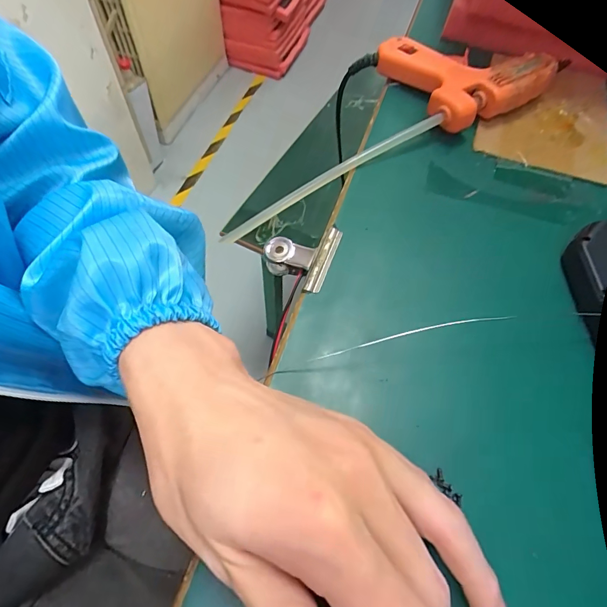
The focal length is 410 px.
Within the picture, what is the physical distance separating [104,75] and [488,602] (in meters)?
1.104

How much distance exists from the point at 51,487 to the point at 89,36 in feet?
3.037

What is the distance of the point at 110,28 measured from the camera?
3.607ft

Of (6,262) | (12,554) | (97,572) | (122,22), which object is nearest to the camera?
(6,262)

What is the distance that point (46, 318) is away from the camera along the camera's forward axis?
235mm

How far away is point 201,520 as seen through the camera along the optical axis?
138 millimetres

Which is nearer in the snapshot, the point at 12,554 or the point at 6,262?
the point at 6,262

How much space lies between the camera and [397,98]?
36.0 cm

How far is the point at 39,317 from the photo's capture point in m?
0.234

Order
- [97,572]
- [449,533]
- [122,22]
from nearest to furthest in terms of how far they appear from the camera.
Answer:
[449,533] → [97,572] → [122,22]

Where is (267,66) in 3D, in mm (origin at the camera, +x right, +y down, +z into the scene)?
(-145, -957, 1633)

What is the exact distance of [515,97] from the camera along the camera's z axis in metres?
0.318

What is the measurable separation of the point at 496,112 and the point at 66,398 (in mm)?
391

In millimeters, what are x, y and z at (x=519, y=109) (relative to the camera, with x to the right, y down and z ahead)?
(178, -159, 333)

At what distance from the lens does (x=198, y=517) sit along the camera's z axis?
13.9cm

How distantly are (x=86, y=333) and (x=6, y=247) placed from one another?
0.309ft

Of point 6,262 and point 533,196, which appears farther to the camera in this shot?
point 533,196

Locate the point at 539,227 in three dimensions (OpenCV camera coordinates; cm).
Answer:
(16.8, -5.4, 28.8)

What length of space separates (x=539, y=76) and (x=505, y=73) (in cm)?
3.2

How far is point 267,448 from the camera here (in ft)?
0.480

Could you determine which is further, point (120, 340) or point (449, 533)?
point (120, 340)

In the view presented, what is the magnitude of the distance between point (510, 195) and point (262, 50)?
64.47 inches

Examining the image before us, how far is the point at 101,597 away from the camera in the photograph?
30.1 centimetres
